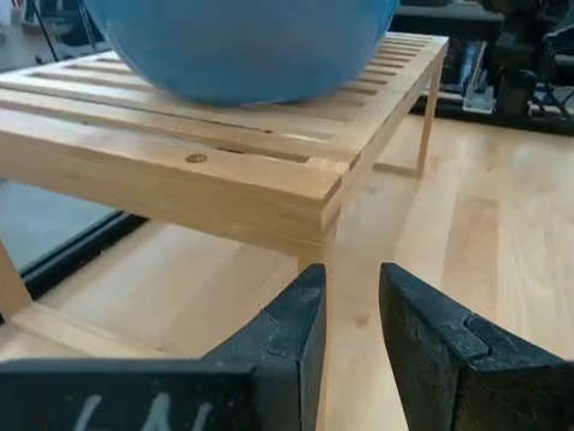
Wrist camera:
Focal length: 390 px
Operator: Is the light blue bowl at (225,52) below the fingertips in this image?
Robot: no
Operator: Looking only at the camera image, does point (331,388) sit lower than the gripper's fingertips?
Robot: yes
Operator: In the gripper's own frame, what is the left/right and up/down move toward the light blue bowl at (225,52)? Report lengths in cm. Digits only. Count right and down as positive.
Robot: (-5.3, -6.7)
